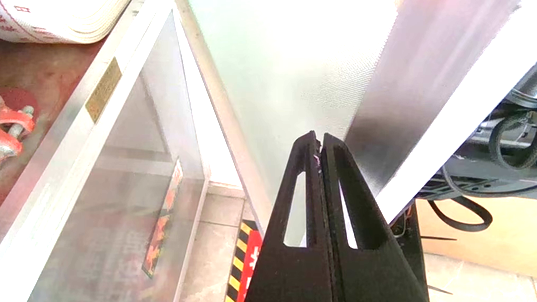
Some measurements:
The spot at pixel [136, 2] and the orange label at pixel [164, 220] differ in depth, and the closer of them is the spot at pixel [136, 2].
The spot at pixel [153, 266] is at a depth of 30.6 inches.
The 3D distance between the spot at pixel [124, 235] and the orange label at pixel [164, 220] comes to 8.5 inches.
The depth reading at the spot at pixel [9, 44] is 17.8 inches.
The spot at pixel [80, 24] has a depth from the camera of 17.6 inches.
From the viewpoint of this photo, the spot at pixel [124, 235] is 23.5 inches away.
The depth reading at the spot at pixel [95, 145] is 18.5 inches.
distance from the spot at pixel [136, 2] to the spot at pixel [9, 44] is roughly 7.4 inches
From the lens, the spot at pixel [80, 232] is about 18.0 inches away.
